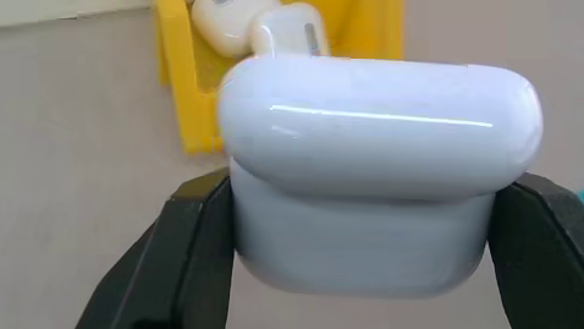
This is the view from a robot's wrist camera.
Input: Estimate the camera's range to the bin.
A) 63.8 cm
B) 21.1 cm
C) 36.7 cm
Output: B
Input: how wide would u say the white case is
A) 2.6 cm
B) 4.6 cm
Output: B
Input: How far back from the lens is the white case?
A) 1.5 cm
B) 0.7 cm
C) 7.2 cm
D) 3.3 cm
Output: C
